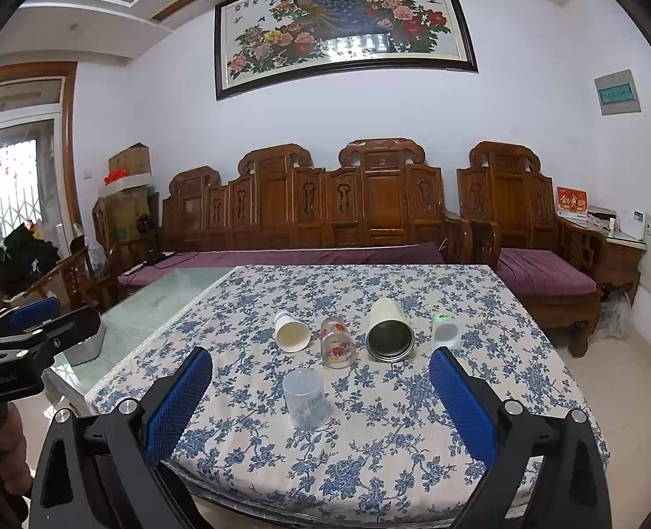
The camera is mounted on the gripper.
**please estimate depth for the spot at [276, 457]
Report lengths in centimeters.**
It's roughly 29.6 cm from the lens.

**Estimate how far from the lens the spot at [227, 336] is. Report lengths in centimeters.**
Close to 59.8 cm.

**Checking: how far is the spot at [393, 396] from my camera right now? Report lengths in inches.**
It's about 15.4 in away.

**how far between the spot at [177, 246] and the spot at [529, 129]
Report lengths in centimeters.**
approx 273.8 cm

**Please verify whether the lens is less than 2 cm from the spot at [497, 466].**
Nope

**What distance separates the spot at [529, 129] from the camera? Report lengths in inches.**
I'd say 47.5 in.

